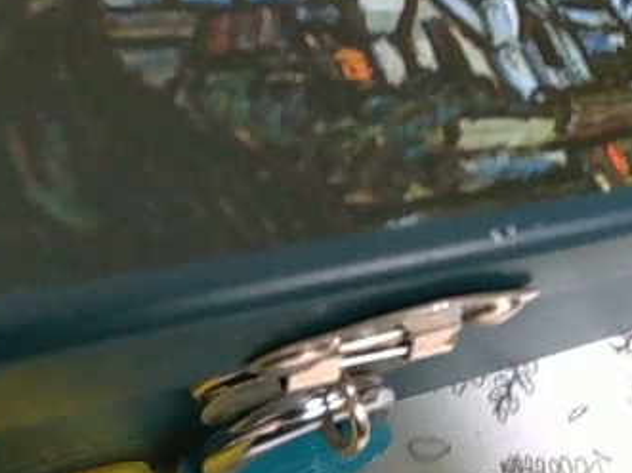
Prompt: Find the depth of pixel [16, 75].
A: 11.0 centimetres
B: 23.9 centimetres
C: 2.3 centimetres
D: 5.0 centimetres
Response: D

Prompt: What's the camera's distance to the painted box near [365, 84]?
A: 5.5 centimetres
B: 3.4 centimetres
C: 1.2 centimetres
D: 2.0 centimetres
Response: A

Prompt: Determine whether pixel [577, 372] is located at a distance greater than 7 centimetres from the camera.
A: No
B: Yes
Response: B

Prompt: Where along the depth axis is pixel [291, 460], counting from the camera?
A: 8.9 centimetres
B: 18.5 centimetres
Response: A

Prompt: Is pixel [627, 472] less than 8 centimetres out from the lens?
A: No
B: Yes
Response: A

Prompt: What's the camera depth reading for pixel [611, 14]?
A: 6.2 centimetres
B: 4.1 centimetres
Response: A

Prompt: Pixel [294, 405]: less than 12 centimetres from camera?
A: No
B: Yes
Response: B

